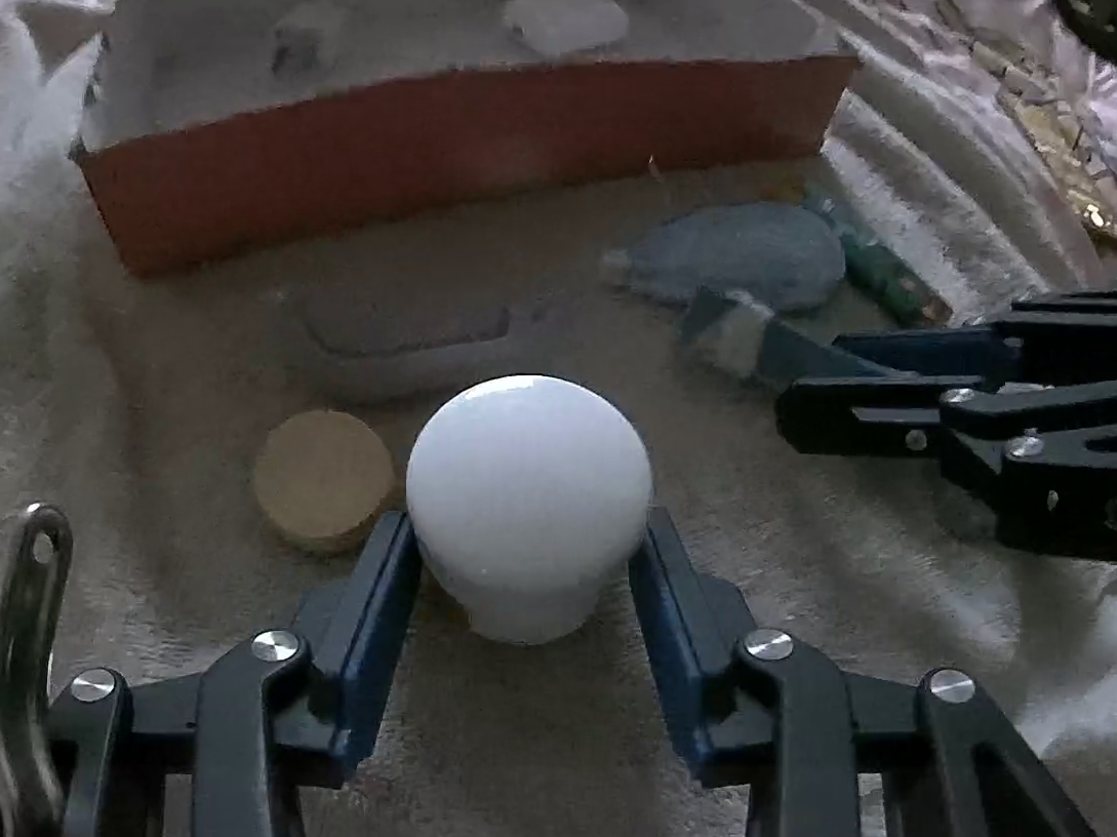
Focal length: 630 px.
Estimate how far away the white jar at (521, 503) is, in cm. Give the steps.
True size ~ 3.9 cm
Edges: (420, 433), (620, 571)
Size in the image = sqrt((620 - 420)**2 + (571 - 433)**2) = 243 px
Distance = focal length * true size / size in the image = 630 * 3.9 / 243 = 10.1 cm
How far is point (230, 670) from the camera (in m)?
0.070
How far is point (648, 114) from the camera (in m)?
0.192
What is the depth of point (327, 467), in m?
0.133
